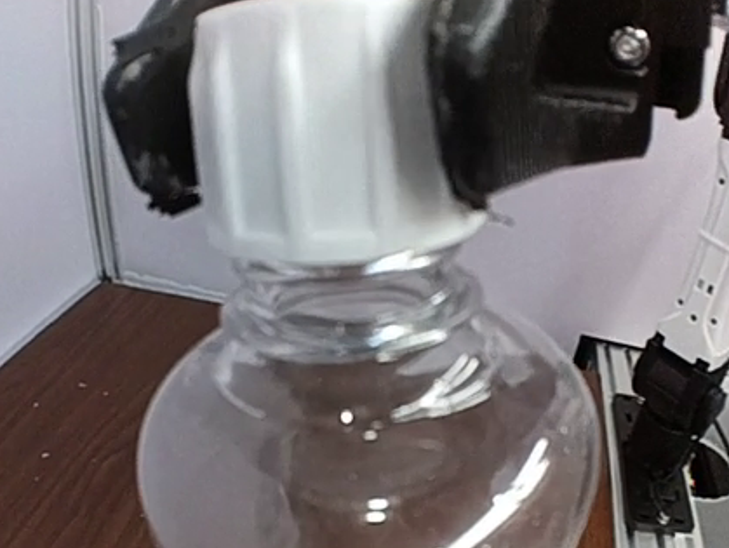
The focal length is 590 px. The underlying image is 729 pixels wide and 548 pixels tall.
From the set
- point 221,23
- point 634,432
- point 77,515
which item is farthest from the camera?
point 634,432

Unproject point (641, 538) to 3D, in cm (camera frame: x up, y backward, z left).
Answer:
(-23.1, -44.3, -24.8)

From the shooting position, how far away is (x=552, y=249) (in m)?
0.693

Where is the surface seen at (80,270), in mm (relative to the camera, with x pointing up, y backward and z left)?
(13, -809, 424)

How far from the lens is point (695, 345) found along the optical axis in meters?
0.430

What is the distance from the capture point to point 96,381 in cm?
60.8

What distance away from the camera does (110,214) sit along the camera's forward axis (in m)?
0.825

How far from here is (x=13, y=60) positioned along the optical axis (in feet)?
1.983

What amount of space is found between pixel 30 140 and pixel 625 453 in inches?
31.16

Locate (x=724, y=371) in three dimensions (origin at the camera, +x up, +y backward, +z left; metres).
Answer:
(-0.078, -0.438, -0.313)

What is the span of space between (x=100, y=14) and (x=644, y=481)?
867 mm

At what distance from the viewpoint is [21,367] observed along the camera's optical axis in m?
0.618

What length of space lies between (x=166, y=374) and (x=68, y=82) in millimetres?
431

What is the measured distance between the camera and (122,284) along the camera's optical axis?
81.1 centimetres

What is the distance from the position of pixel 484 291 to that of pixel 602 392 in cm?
19.9

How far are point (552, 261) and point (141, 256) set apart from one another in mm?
586

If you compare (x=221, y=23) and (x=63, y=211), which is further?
(x=63, y=211)

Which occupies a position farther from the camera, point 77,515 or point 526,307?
point 526,307

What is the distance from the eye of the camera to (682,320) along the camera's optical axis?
43.8 centimetres

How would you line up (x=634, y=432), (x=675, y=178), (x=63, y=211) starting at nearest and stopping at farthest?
(x=634, y=432) → (x=675, y=178) → (x=63, y=211)

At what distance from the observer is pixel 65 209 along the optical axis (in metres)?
0.757

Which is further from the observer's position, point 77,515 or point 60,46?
point 60,46

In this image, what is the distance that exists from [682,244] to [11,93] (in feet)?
2.765
